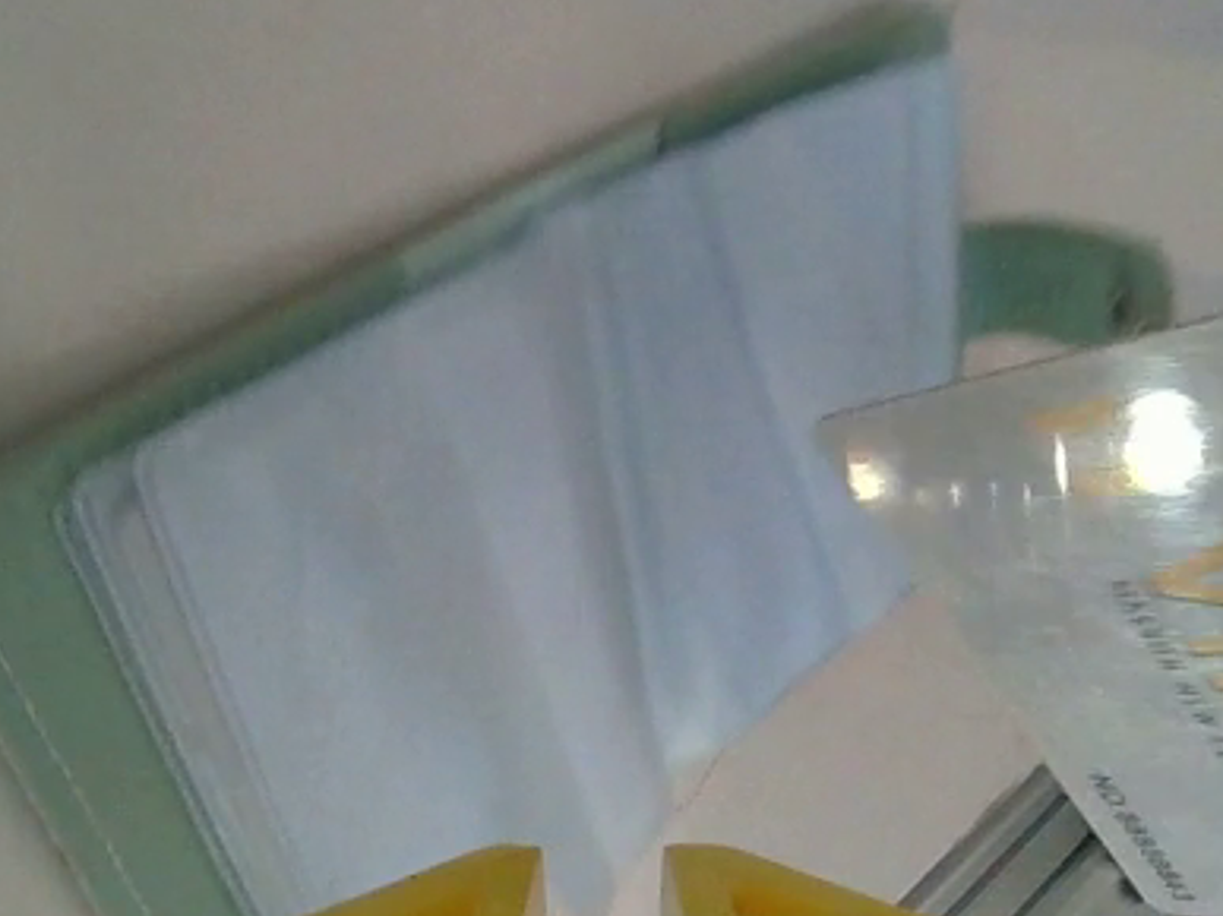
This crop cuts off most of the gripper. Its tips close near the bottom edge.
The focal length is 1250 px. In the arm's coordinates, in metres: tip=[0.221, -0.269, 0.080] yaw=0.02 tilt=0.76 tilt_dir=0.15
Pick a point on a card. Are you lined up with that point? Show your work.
Card: pixel (1199, 620)
Going straight down, the gripper lands at: (203, 613)
Error right in the image ~ 0.079 m
Error up in the image ~ -0.002 m
Image right, in the arm's axes = (cos(yaw), sin(yaw)) = (cos(0.02), sin(0.02)) = (1.000, 0.020)
Image up, in the arm's axes = (-sin(yaw), cos(yaw)) = (-0.020, 1.000)
Move = error right * image right + error up * image up = 0.079 * (1.000, 0.020) + (-0.002) * (-0.020, 1.000) = (0.079, 0.000) m
New position = tip + move = (0.221, -0.269) + (0.079, 0.000) = (0.300, -0.269) m
Distance to move = sqrt(0.079**2 + 0.000**2) = 0.079 m
Lined up (within 0.02 m)? 0.079 >= 0.02, so no
